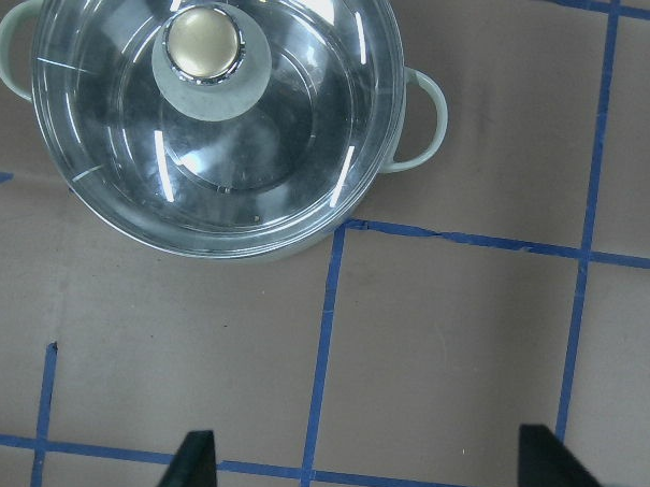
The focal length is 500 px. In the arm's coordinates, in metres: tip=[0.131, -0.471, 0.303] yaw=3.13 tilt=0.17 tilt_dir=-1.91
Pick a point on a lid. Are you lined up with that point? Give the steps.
Lid: at (220, 129)
Spot straight below the gripper: (324, 335)
Error right in the picture ~ -0.085 m
Error up in the picture ~ 0.178 m
Picture right, in the arm's axes = (cos(yaw), sin(yaw)) = (cos(3.13), sin(3.13)) = (-1.000, 0.012)
Picture up, in the arm's axes = (-sin(yaw), cos(yaw)) = (-0.012, -1.000)
Move = error right * picture right + error up * picture up = -0.085 * (-1.000, 0.012) + 0.178 * (-0.012, -1.000) = (0.083, -0.179) m
Target = tip + move = (0.131, -0.471) + (0.083, -0.179) = (0.214, -0.650) m
Distance to move = sqrt(0.083**2 + (-0.179)**2) = 0.197 m
Lined up (within 0.02 m)? 0.197 >= 0.02, so no
